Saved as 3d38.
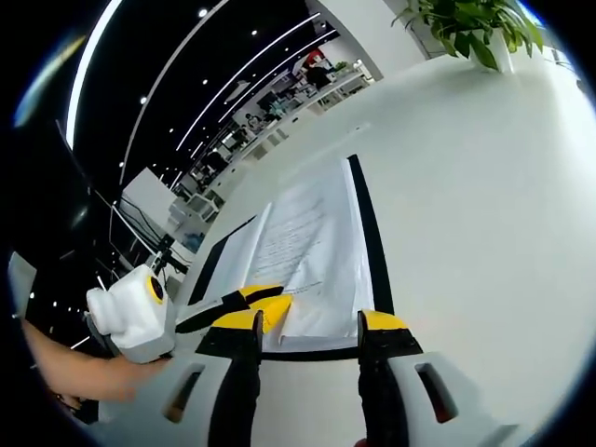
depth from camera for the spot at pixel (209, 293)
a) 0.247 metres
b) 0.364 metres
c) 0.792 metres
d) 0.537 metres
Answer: b) 0.364 metres
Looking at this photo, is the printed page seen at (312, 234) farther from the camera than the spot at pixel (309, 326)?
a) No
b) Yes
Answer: b) Yes
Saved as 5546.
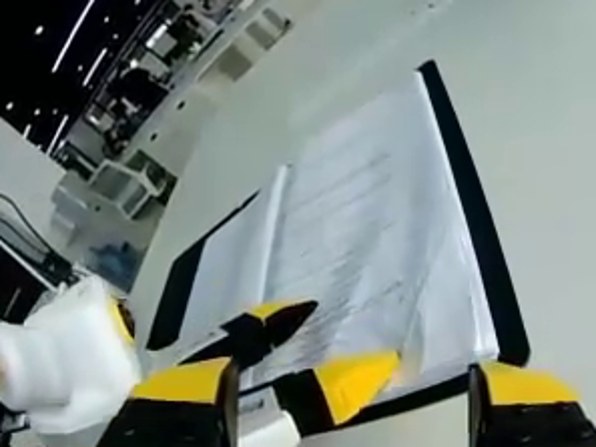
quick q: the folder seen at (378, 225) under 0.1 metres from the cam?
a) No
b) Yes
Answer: a) No
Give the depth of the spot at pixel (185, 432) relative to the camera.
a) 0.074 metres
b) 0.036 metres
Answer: a) 0.074 metres
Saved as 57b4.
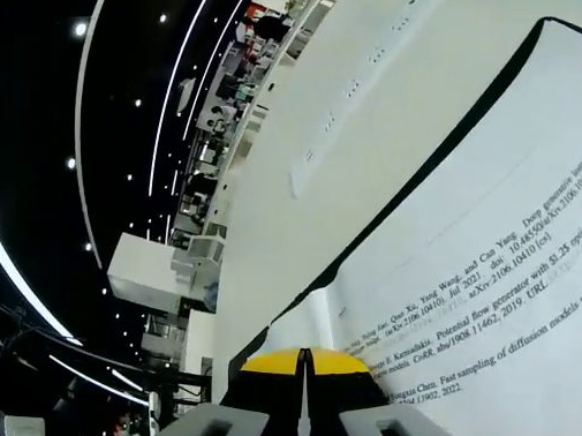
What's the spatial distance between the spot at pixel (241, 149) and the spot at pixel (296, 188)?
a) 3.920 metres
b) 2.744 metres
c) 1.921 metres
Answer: b) 2.744 metres
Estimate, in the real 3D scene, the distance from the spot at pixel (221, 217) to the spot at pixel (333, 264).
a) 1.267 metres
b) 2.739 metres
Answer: b) 2.739 metres
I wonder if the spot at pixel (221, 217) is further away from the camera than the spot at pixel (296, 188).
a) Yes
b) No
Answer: a) Yes
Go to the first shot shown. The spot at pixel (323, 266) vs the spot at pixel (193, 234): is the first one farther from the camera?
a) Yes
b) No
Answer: b) No
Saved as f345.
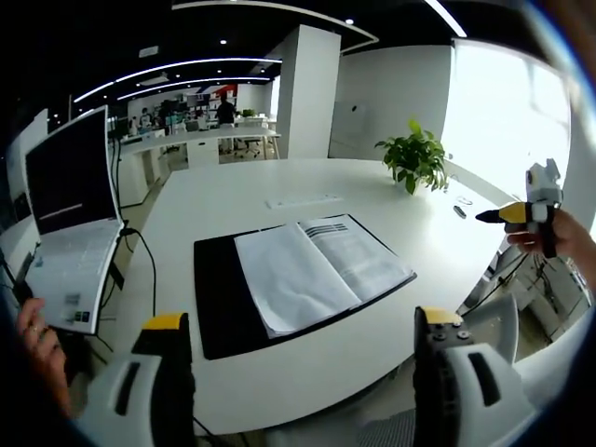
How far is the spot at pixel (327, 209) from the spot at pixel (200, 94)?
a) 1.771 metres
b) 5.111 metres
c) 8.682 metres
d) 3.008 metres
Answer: b) 5.111 metres
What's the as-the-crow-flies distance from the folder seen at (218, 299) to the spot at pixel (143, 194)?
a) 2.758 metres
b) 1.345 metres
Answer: a) 2.758 metres
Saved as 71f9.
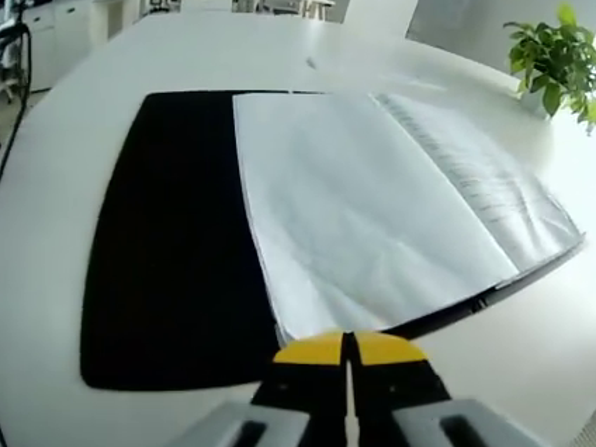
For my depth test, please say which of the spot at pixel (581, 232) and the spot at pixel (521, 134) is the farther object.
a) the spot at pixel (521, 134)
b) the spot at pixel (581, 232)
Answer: a) the spot at pixel (521, 134)
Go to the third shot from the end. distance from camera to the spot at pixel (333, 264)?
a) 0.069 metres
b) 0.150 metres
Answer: b) 0.150 metres
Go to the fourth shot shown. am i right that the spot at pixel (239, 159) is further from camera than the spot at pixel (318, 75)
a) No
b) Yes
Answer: b) Yes
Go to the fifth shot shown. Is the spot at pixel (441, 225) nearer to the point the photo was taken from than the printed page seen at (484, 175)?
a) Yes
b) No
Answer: a) Yes
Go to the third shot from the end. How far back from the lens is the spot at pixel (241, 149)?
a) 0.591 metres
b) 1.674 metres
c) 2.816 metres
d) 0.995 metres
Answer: c) 2.816 metres
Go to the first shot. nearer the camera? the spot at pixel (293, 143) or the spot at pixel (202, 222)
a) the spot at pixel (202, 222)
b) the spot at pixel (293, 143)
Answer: b) the spot at pixel (293, 143)
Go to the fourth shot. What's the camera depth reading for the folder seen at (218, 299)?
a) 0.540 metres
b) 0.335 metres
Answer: b) 0.335 metres
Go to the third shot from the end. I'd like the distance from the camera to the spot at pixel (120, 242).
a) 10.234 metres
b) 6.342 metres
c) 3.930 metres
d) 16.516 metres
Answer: c) 3.930 metres
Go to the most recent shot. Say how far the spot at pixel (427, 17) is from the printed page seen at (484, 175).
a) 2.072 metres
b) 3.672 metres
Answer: b) 3.672 metres
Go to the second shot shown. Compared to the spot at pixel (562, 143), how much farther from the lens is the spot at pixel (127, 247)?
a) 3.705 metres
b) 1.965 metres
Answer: a) 3.705 metres
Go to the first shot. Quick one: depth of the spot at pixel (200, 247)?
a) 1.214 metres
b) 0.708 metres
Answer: b) 0.708 metres
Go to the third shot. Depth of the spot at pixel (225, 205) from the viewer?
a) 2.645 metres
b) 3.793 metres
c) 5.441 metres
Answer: a) 2.645 metres
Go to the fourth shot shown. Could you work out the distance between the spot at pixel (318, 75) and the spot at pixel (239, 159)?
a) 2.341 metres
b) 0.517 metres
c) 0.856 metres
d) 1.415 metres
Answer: a) 2.341 metres
